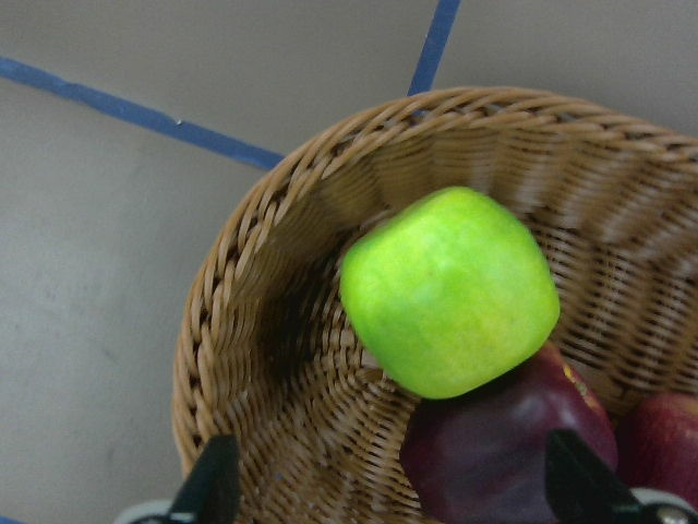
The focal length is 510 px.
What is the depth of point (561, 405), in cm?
18.6
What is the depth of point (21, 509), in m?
0.274
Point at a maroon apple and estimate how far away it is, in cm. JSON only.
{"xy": [473, 447], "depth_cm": 19.2}
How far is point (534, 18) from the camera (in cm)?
24.7
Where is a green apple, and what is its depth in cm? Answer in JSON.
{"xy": [449, 297], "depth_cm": 17.8}
